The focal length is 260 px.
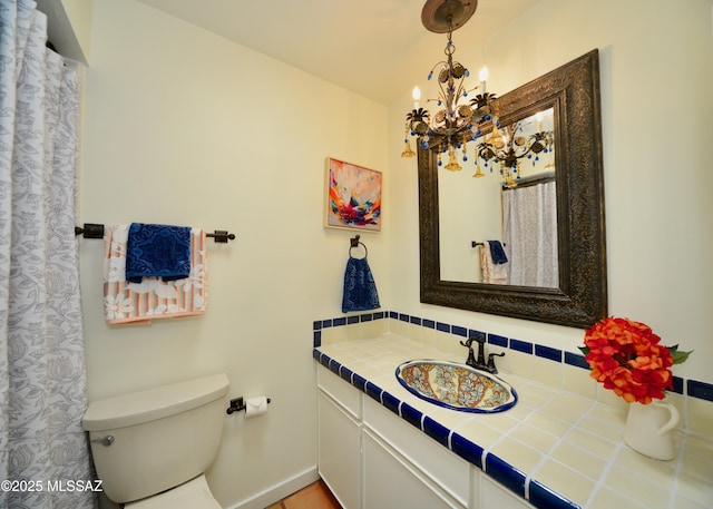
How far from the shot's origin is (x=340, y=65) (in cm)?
148

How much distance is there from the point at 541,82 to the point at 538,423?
51.2 inches

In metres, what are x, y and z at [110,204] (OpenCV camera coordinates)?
(-0.97, -0.20, 1.04)

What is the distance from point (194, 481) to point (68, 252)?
995 mm

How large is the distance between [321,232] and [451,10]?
3.72 ft

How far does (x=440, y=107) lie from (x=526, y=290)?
105cm

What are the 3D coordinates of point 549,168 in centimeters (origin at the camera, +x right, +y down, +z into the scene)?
(80, -36, 109)

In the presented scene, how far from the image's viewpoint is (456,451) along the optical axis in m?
0.77

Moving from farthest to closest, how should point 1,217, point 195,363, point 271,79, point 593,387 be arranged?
1. point 271,79
2. point 195,363
3. point 593,387
4. point 1,217

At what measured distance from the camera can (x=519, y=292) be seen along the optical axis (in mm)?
1171

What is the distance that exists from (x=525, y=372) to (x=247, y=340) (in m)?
1.30

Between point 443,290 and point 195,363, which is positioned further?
point 443,290

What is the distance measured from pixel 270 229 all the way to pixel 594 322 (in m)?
1.44

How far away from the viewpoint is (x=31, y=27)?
0.74 m

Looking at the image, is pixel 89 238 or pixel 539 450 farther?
pixel 89 238

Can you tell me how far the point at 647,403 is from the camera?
0.68 metres

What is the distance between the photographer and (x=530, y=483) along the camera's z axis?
2.01ft

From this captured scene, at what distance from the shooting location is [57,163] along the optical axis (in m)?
0.90

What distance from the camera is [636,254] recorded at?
88cm

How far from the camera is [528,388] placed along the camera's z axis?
41.9 inches

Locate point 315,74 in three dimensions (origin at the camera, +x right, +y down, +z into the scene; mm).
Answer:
(-241, -1069, 1556)

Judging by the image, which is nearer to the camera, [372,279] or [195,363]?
[195,363]

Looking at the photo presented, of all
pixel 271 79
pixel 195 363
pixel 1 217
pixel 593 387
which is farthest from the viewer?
pixel 271 79
